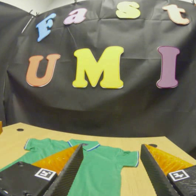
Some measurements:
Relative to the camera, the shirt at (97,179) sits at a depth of 0.318 m.
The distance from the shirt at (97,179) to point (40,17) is 1.644 m.
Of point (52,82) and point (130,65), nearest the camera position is point (130,65).
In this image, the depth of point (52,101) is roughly 0.817 m.
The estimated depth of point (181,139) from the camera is 0.594 m.
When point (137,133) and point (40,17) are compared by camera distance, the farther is point (40,17).
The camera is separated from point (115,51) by 0.716 m.
